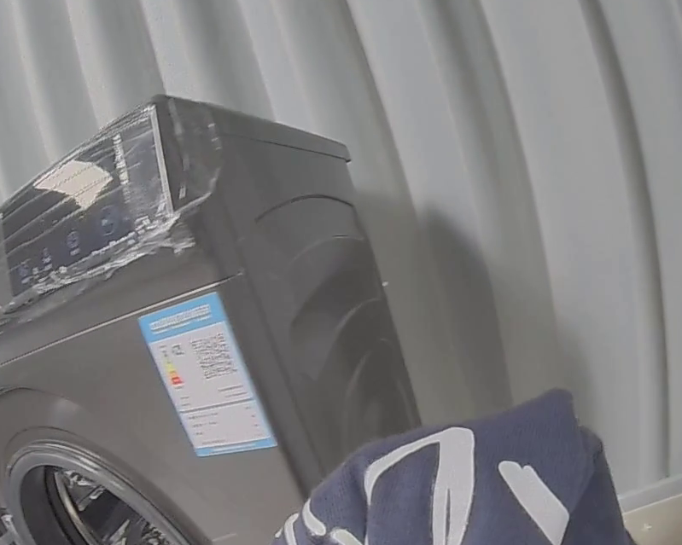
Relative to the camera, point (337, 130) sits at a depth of 0.761 m.
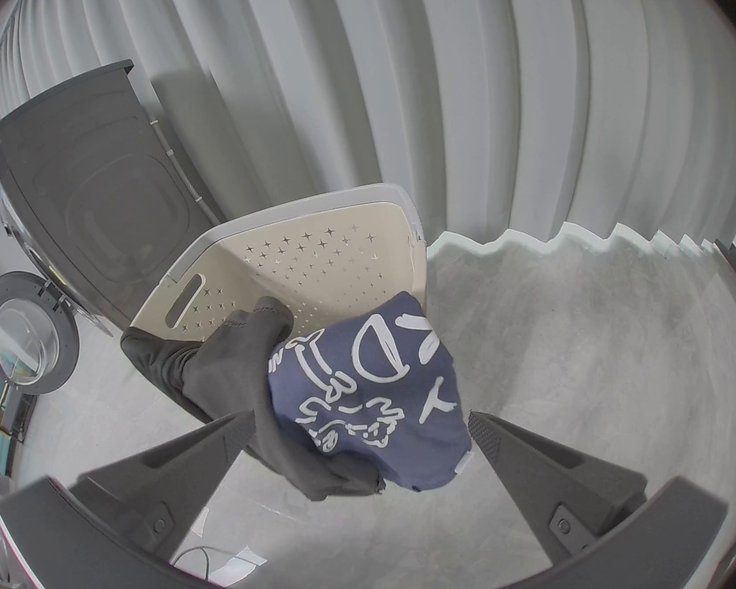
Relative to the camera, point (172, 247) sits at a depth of 0.458 m.
